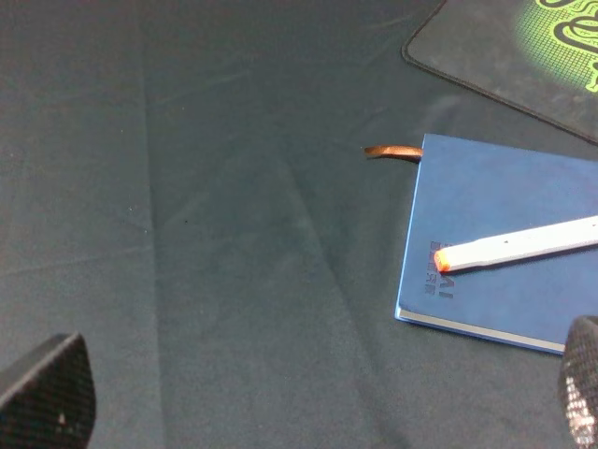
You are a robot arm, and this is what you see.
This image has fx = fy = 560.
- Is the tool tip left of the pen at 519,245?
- yes
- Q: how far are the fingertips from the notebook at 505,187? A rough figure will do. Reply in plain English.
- The gap between the jaw tips and the notebook at 505,187 is about 32 cm.
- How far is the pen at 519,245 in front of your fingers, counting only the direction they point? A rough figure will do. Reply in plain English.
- Counting only the direction the gripper points, the pen at 519,245 is ahead of the jaw tips by 23 cm.
